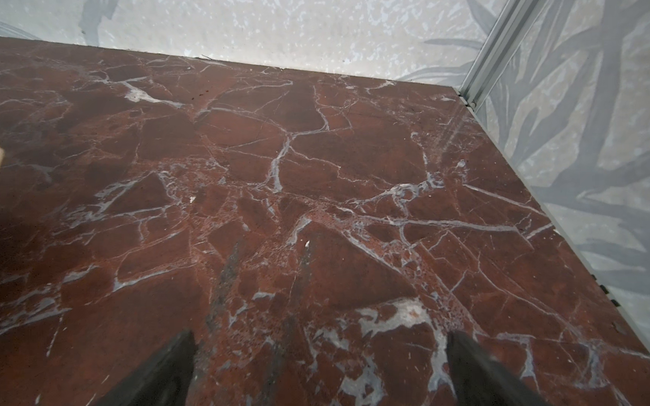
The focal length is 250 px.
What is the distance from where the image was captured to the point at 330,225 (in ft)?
0.709

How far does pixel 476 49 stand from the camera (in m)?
0.417

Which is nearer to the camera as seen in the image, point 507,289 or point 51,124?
point 507,289

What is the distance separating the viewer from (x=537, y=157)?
359 mm

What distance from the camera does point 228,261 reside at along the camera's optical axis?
0.602ft

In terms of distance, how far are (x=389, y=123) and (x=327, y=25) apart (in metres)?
0.180

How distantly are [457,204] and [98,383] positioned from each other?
0.292 meters

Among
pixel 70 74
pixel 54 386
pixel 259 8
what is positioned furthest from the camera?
pixel 259 8

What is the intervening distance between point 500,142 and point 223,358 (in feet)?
1.545

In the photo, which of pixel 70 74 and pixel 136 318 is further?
pixel 70 74

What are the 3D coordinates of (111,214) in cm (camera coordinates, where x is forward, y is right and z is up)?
(18.9, -16.3, -0.8)

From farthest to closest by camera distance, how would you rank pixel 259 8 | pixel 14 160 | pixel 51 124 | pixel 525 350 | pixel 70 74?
1. pixel 259 8
2. pixel 70 74
3. pixel 51 124
4. pixel 14 160
5. pixel 525 350

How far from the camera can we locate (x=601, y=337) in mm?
196

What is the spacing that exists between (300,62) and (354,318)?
374mm

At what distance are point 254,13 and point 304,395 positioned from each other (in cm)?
42.1

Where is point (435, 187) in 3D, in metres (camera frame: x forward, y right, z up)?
(0.266, 0.113, 0.015)

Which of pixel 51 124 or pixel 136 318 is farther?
pixel 51 124

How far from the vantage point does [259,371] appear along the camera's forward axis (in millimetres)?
147

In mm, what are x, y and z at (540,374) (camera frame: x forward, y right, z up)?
(173, 140, -104)

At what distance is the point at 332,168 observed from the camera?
0.846ft

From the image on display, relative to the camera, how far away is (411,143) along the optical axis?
0.305 meters

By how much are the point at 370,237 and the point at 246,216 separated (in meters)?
0.104

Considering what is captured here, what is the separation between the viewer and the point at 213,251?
186mm
